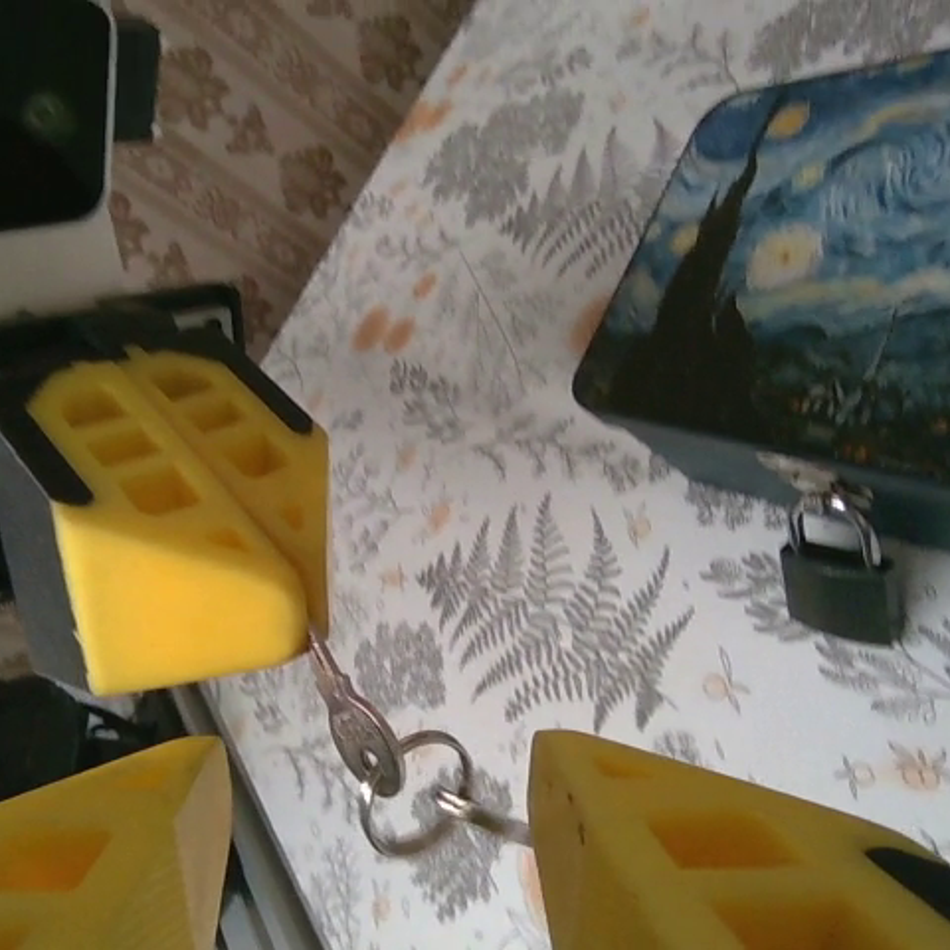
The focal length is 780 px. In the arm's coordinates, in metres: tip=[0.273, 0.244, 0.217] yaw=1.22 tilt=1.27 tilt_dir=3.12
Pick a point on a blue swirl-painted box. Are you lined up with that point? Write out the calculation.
Blue swirl-painted box: pixel (840, 258)
Where the gripper would land if it went straight down: (943, 942)
Offset right in the picture: about 0.068 m (as if seen from straight overhead; perspective puts the point's pixel left of the landing spot)
Offset up in the picture: about 0.153 m
Picture right, in the arm's axes = (cos(yaw), sin(yaw)) = (cos(1.22), sin(1.22)) = (0.344, 0.939)
Picture up, in the arm's axes = (-sin(yaw), cos(yaw)) = (-0.939, 0.344)
Move = offset right * picture right + offset up * picture up = 0.068 * (0.344, 0.939) + 0.153 * (-0.939, 0.344) = (-0.120, 0.116) m
Target = tip + move = (0.273, 0.244) + (-0.120, 0.116) = (0.153, 0.360) m
Length of the move = sqrt((-0.120)^2 + 0.116^2) = 0.167 m
Lined up (within 0.02 m)? 0.167 >= 0.02, so no
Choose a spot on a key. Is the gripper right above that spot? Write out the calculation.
Key: pixel (369, 729)
Where the gripper would land if it went straight down: (943, 942)
Offset right in the picture: about -0.014 m
Offset up in the picture: about 0.012 m
Picture right, in the arm's axes = (cos(yaw), sin(yaw)) = (cos(1.22), sin(1.22)) = (0.344, 0.939)
Picture up, in the arm's axes = (-sin(yaw), cos(yaw)) = (-0.939, 0.344)
Move = offset right * picture right + offset up * picture up = -0.014 * (0.344, 0.939) + 0.012 * (-0.939, 0.344) = (-0.016, -0.009) m
Target = tip + move = (0.273, 0.244) + (-0.016, -0.009) = (0.257, 0.235) m
Length of the move = sqrt((-0.016)^2 + (-0.009)^2) = 0.018 m
Lined up (within 0.02 m)? 0.018 < 0.02, so yes
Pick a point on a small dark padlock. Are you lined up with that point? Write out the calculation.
Small dark padlock: pixel (838, 572)
Where the gripper would land if it went straight down: (943, 942)
Offset right in the picture: about 0.022 m (as if seen from straight overhead; perspective puts the point's pixel left of the landing spot)
Offset up in the picture: about 0.090 m
Picture right, in the arm's axes = (cos(yaw), sin(yaw)) = (cos(1.22), sin(1.22)) = (0.344, 0.939)
Picture up, in the arm's axes = (-sin(yaw), cos(yaw)) = (-0.939, 0.344)
Move = offset right * picture right + offset up * picture up = 0.022 * (0.344, 0.939) + 0.090 * (-0.939, 0.344) = (-0.077, 0.052) m
Target = tip + move = (0.273, 0.244) + (-0.077, 0.052) = (0.196, 0.296) m
Length of the move = sqrt((-0.077)^2 + 0.052^2) = 0.093 m
Lined up (within 0.02 m)? 0.093 >= 0.02, so no
